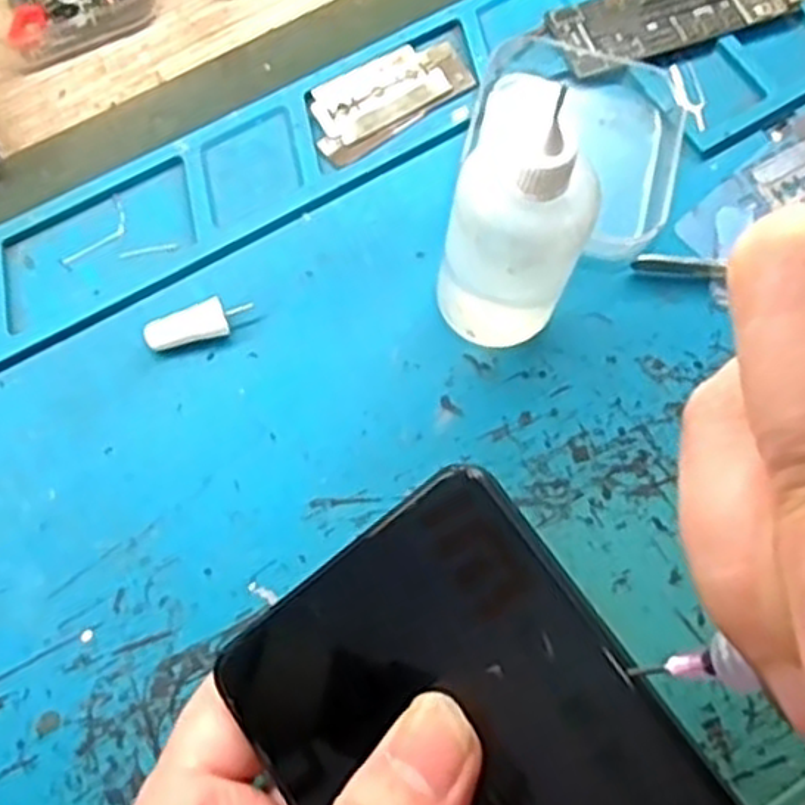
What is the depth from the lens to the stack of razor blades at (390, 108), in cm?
30.4
